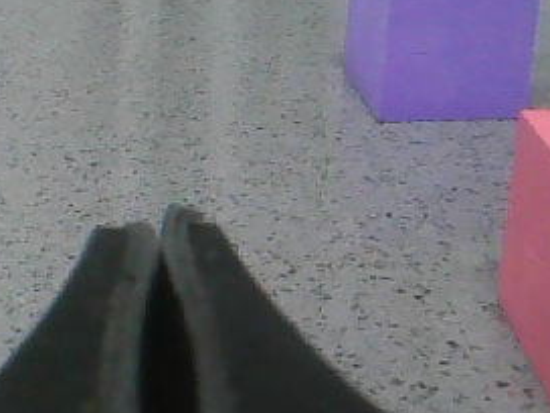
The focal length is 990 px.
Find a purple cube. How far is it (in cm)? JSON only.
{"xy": [441, 33], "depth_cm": 39.3}
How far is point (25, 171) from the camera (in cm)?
36.5
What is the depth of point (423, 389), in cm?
24.9
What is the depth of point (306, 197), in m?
0.35
